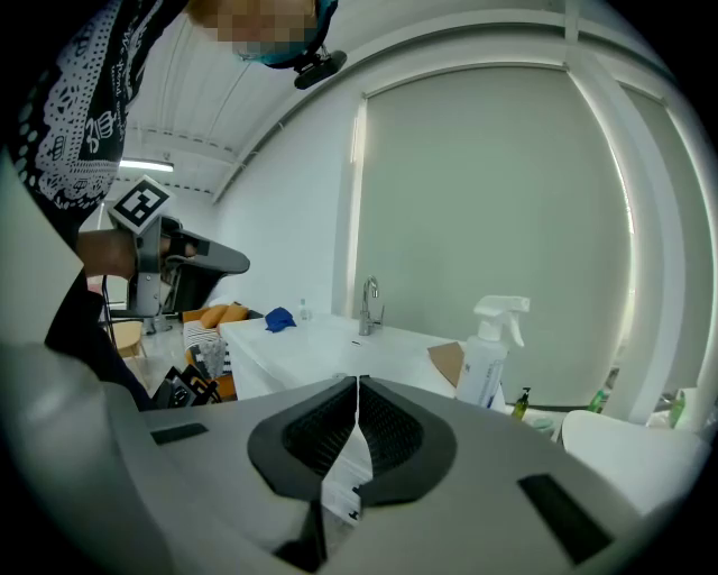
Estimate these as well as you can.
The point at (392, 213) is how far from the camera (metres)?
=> The point at (392, 213) sits about 0.883 m away.
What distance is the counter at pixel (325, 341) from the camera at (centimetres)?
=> Close to 68.8 cm.
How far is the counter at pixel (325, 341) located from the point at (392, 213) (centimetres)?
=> My estimate is 75.8 cm.
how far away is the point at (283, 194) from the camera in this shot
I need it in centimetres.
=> It's about 123.5 cm away.
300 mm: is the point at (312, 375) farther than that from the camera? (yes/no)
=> Yes.
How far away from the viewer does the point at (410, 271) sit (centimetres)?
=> It's about 84.4 cm away.
